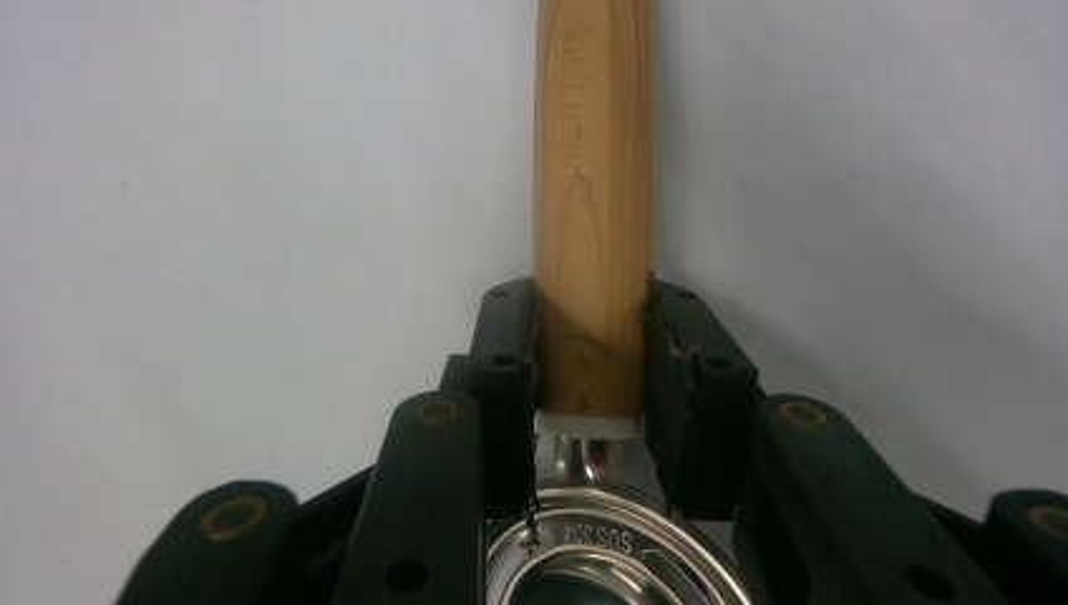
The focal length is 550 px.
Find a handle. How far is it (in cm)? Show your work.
Pixel: (593, 228)
Edge pixels: (535, 209), (651, 209)
Span in pixels = 651 - 535 = 116 px
Actual span: about 1.9 cm
Distance from the camera = focal length * actual span / span in pixels = 550 * 1.9 / 116 = 9.0 cm
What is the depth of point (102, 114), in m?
0.136
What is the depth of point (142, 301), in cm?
13.4
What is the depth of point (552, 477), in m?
0.090
